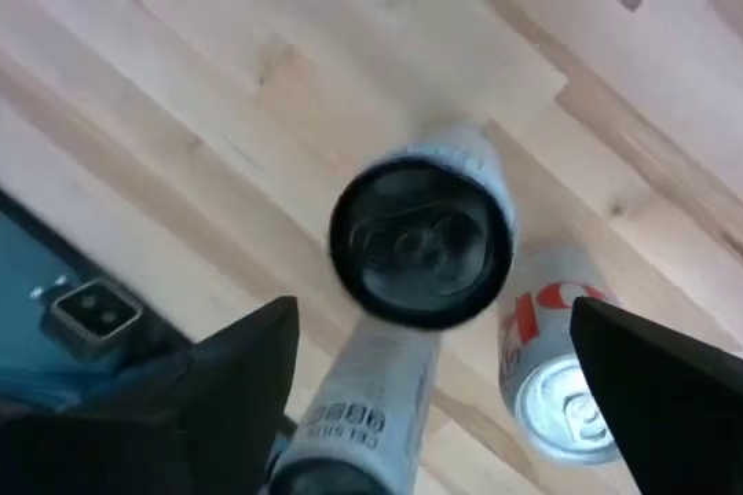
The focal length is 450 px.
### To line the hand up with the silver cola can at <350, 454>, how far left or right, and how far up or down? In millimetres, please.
Left: 31 mm / down: 78 mm.

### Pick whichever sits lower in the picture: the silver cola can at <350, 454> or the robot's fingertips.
The silver cola can at <350, 454>.

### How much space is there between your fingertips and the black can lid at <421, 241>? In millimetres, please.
29 mm.

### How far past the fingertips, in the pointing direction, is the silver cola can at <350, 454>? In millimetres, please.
33 mm.

